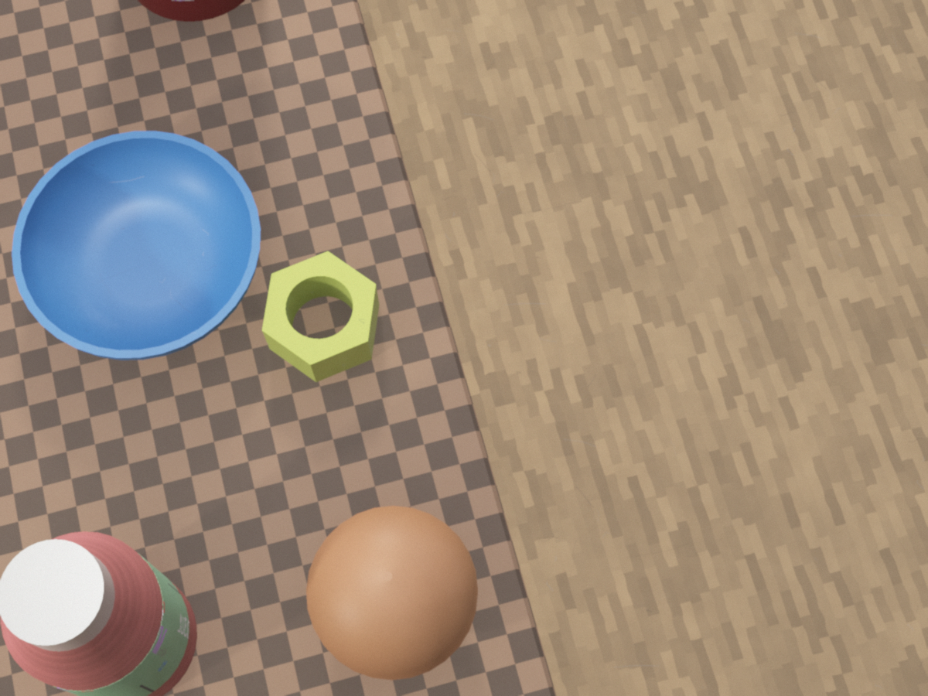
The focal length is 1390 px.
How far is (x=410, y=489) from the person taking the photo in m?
0.500

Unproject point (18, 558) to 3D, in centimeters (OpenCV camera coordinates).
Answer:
(-12.7, 6.0, 39.6)

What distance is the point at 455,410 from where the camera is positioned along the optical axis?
1.673 ft

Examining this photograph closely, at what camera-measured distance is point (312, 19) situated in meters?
0.566

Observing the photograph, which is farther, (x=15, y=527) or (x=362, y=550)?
(x=15, y=527)

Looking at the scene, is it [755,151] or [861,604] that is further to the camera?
[755,151]

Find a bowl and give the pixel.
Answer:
(136, 245)

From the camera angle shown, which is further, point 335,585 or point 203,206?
point 203,206

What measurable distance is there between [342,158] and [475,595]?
188mm

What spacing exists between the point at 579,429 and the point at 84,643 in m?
0.828

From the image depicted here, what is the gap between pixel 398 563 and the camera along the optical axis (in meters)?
0.435

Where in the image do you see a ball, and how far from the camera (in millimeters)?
(392, 592), 431 millimeters

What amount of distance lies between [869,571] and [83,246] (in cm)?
82.5

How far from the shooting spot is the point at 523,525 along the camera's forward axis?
117.2cm

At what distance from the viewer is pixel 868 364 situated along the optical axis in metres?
1.218

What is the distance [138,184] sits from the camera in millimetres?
533

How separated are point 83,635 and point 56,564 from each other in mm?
22

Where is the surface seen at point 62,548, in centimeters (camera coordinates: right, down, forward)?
(-11.5, 5.7, 39.7)

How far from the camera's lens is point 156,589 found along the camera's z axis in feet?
1.394
